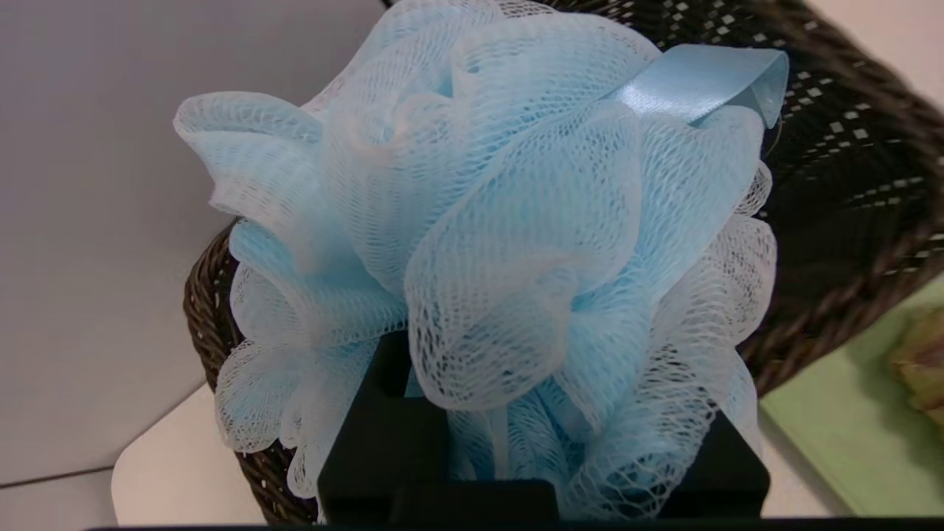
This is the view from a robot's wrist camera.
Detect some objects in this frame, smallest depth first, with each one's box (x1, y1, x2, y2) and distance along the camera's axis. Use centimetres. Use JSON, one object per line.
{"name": "brown wicker basket", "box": [184, 0, 944, 524], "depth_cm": 18.7}
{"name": "green cutting board", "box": [761, 278, 944, 516], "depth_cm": 22.6}

